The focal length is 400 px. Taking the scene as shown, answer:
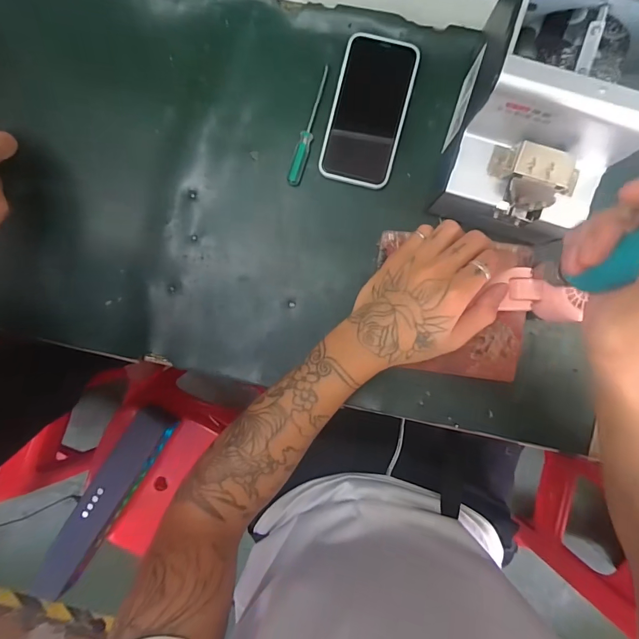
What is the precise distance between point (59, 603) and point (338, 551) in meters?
1.213

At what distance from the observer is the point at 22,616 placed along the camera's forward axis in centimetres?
112.2

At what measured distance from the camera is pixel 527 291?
1.199ft

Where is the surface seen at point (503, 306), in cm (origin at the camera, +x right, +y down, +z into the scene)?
(16.5, -1.1, 36.0)

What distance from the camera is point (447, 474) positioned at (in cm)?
51.5

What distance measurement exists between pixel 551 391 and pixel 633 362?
8.40 inches

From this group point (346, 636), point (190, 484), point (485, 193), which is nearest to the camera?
point (346, 636)

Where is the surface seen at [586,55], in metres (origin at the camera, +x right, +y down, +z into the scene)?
(0.192, -0.190, 0.289)

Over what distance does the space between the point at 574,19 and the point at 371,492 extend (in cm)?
51.2

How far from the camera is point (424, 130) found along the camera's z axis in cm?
41.7

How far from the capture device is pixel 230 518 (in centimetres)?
37.6

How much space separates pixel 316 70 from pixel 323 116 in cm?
4.7

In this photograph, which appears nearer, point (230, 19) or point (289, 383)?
point (289, 383)

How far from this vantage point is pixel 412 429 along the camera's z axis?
0.555 meters

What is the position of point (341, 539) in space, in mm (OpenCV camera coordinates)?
(25, 244, 447)

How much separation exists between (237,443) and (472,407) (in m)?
0.248

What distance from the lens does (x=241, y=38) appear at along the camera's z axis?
0.413 meters

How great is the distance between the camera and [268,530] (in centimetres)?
53.1

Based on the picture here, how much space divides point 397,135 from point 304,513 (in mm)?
459

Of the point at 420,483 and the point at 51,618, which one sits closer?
the point at 420,483

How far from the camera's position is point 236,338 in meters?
0.443

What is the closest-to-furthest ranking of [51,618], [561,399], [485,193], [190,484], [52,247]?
[485,193], [190,484], [561,399], [52,247], [51,618]

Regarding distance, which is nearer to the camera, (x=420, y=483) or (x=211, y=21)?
(x=211, y=21)
